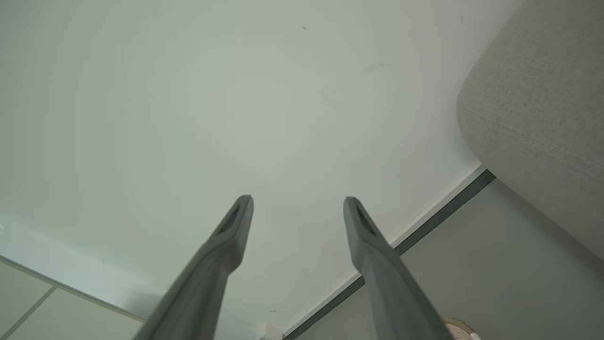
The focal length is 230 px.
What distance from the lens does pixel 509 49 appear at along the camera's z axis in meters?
0.275

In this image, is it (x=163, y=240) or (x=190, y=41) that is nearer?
(x=190, y=41)

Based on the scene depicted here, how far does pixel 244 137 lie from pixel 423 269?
0.605 meters

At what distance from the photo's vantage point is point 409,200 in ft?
2.084

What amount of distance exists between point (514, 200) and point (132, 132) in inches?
37.15

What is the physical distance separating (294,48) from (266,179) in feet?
1.037

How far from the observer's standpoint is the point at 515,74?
25.8cm

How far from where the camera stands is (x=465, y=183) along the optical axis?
0.587 meters

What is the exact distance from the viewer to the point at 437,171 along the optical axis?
58.4cm

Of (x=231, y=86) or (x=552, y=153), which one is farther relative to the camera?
(x=231, y=86)

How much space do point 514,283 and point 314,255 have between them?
0.500 m

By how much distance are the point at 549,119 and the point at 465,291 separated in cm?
45.3

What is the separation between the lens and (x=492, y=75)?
0.965ft

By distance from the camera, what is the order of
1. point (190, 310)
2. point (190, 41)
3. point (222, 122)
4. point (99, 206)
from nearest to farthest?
point (190, 310)
point (190, 41)
point (222, 122)
point (99, 206)

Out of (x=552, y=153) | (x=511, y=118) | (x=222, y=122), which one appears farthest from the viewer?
(x=222, y=122)

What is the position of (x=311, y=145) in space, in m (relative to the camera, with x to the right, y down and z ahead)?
(0.025, -0.108, 0.567)

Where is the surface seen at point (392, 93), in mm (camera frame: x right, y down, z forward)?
(197, -207, 495)

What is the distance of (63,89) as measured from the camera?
1.738 feet

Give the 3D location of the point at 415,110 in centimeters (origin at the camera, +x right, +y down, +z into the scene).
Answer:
(25.4, -17.6, 51.0)

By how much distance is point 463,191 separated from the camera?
0.600m

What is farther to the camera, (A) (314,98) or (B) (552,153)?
(A) (314,98)

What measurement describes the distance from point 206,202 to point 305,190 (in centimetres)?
29.5

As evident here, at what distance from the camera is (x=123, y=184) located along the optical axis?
66.5 centimetres
